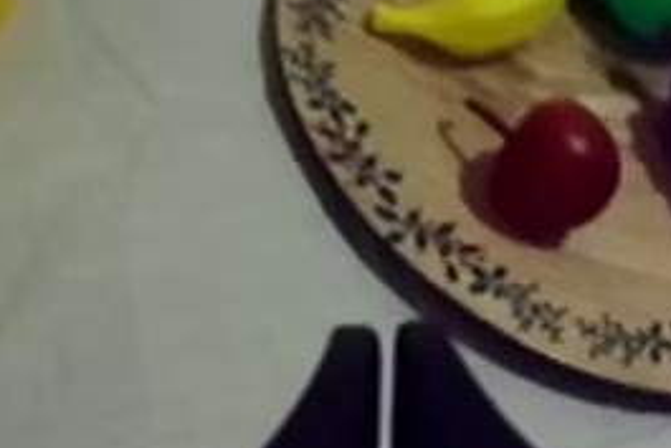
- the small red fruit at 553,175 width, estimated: 51 mm
